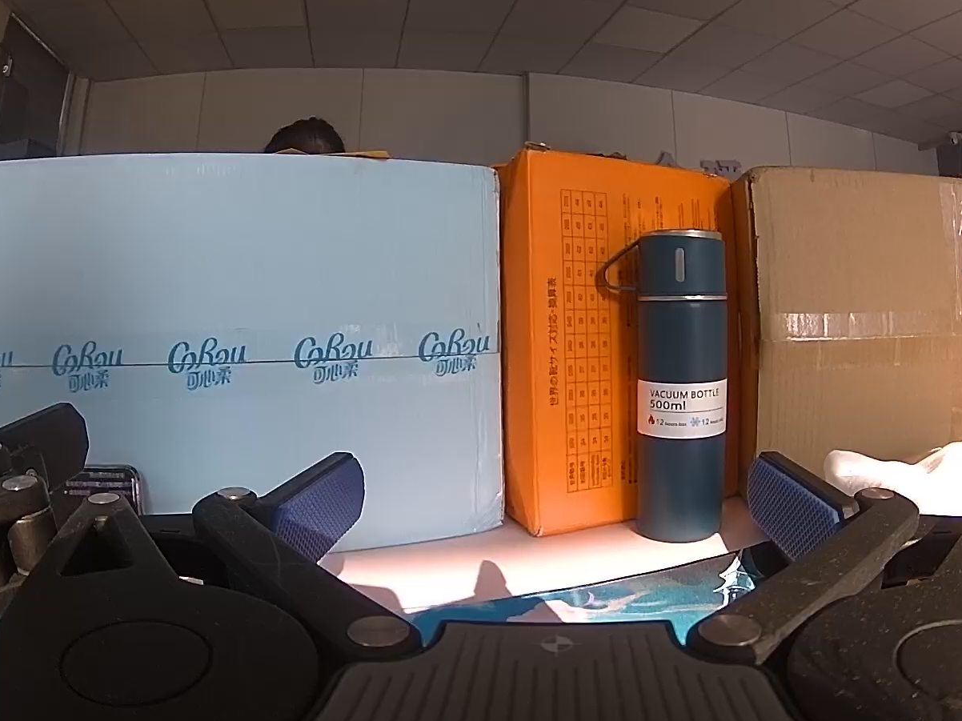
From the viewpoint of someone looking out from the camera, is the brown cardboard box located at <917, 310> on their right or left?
Right.
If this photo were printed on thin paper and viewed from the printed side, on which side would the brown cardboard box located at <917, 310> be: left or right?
Right.
